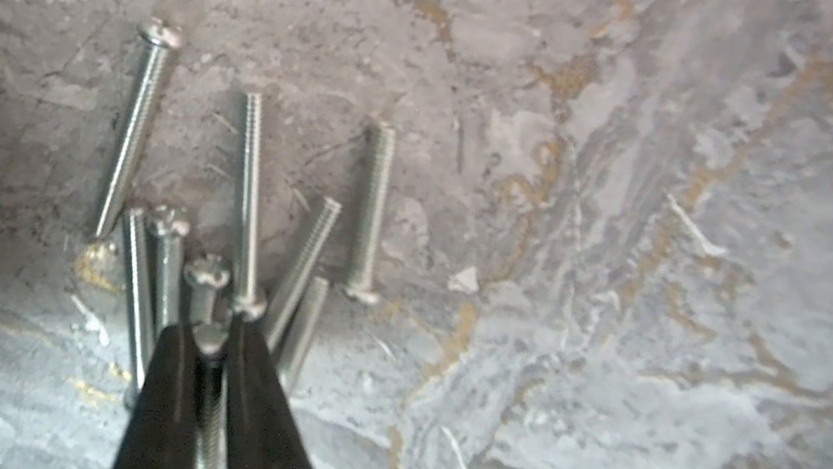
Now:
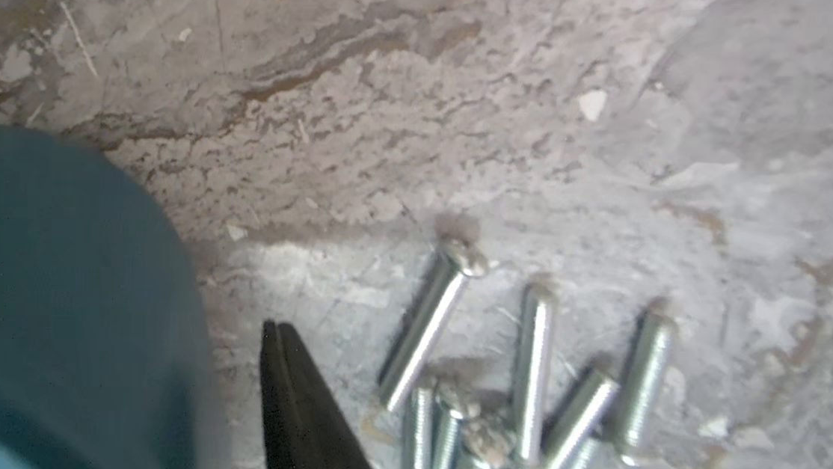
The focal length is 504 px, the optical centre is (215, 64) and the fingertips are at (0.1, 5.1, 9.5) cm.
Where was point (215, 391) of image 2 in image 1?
out of view
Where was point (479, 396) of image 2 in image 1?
[203, 227]
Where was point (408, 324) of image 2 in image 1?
[119, 130]
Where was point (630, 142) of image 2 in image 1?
out of view
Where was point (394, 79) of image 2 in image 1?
out of view
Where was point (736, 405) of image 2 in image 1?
[484, 249]
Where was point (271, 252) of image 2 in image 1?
out of view
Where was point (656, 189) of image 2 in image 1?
out of view
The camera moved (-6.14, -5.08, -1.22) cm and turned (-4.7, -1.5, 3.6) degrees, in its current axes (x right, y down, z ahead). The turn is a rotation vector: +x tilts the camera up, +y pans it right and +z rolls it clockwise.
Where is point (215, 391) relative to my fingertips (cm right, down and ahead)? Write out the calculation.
Same point in image 1: out of view, so can't triangulate
Estimated depth ≈ 11.8 cm
Right of the camera ≈ 0.0 cm
Down from the camera ≈ 7.2 cm
Offset = (right, down, depth) - fingertips = (0.0, 7.2, 11.8) - (0.1, 5.1, 9.5) = (-0.1, 2.1, 2.3) cm
Between the fingers? no
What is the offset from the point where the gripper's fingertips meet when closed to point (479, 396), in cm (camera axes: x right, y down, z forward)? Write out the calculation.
Same point in image 1: (203, 227)
Lens distortion: small
Without the rotation = (203, 227) rotated by (4.7, 1.5, -3.6) degrees = (225, 182)
Disparity in x = 225 - 479 = -254 px
Pixels from centre = 225 - 215 = 10 px
Depth = (focal length × move right - pixels from centre × move ahead) / disparity = (504 × (-6.14) - 10 × (-1.22)) / (-254) = (-3094.56 - (-12.2)) / (-254) = -3082.36 / (-254) = 12.1 cm
Right of the camera ≈ 6.4 cm
Down from the camera ≈ 7.5 cm
Offset = (right, down, depth) - fingertips = (6.4, 7.5, 12.1) - (0.1, 5.1, 9.5) = (6.3, 2.4, 2.6) cm
Between the fingers? no
